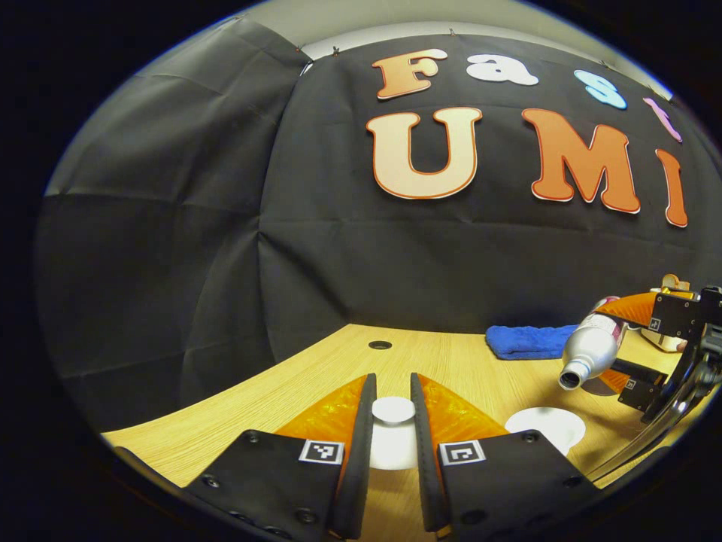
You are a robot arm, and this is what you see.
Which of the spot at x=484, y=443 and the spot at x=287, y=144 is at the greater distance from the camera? spot at x=287, y=144
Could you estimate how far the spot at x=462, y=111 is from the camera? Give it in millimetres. 485
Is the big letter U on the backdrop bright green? No, the big letter U is cream or pale beige with a brownish edge.
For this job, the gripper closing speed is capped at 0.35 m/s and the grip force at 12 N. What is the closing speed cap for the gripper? The gripper closing speed is capped at 0.35 m/s.
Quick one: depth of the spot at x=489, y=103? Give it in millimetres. 450
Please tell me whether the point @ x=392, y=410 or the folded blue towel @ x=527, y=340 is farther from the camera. folded blue towel
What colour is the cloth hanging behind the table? Black
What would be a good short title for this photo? Two grippers at a tabletop
